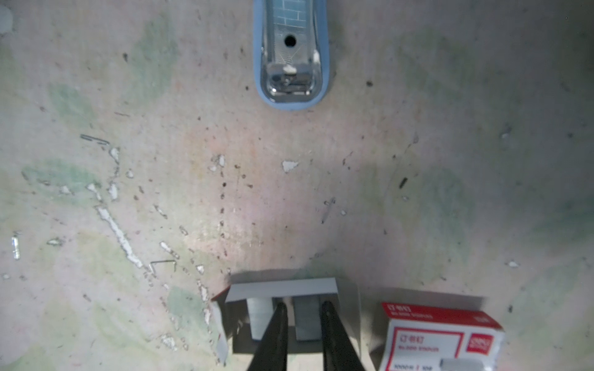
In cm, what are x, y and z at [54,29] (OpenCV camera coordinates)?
(-9.7, -6.1, 8.3)

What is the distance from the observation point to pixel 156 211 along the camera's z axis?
3.82 inches

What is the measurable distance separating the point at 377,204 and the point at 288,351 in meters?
0.075

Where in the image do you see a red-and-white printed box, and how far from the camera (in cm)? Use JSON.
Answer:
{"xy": [440, 340], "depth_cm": 9.3}

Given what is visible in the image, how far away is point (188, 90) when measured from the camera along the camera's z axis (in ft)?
0.283

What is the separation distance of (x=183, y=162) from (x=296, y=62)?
6.1 centimetres

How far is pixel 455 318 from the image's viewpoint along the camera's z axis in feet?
0.316

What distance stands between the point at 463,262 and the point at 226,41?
13.7 centimetres

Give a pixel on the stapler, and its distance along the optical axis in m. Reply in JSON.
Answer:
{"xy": [291, 54], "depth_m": 0.076}

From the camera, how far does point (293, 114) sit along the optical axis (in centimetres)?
8.7

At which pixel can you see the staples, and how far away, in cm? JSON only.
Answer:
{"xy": [305, 317], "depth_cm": 9.5}

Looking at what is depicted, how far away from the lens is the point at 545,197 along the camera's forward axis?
0.301 ft

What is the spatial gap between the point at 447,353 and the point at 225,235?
4.47 inches

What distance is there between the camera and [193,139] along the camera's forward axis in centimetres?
9.0

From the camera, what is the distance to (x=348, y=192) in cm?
9.3

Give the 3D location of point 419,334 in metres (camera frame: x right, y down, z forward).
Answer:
(0.052, 0.058, 0.092)

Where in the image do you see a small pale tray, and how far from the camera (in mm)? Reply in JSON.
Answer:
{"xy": [282, 286], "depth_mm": 99}

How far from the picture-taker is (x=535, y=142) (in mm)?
87
